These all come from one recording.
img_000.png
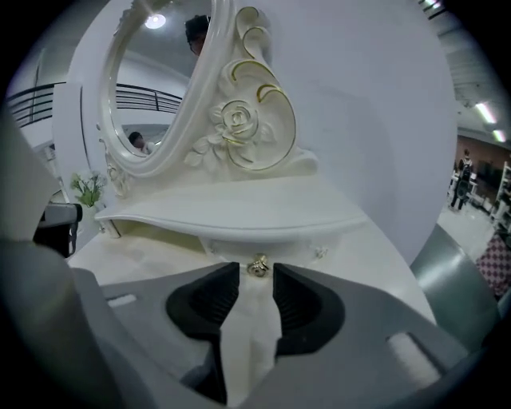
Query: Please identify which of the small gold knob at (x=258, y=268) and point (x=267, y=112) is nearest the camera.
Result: small gold knob at (x=258, y=268)
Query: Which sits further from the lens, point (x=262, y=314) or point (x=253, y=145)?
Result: point (x=253, y=145)
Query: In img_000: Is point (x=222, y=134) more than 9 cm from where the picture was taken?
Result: yes
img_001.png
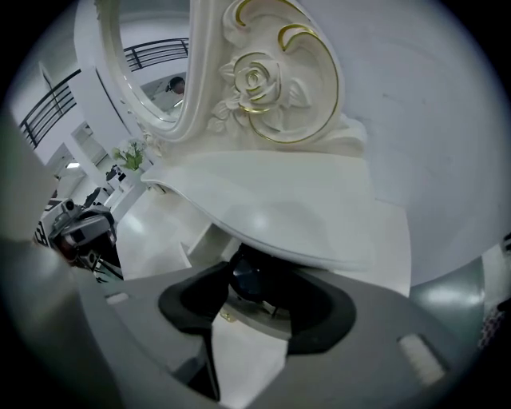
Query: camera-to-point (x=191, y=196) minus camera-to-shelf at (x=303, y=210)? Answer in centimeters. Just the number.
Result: 6.6
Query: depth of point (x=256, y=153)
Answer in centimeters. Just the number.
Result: 18.9
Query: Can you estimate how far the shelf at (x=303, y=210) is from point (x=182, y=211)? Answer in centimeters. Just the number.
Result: 32.1
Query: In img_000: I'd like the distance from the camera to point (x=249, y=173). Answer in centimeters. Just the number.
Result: 20.8
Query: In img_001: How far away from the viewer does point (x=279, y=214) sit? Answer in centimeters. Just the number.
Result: 10.5
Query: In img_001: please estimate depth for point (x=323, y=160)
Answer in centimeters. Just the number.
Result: 13.5
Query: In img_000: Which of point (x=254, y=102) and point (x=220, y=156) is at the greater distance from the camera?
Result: point (x=220, y=156)
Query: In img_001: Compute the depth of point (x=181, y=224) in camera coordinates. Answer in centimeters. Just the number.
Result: 27.1
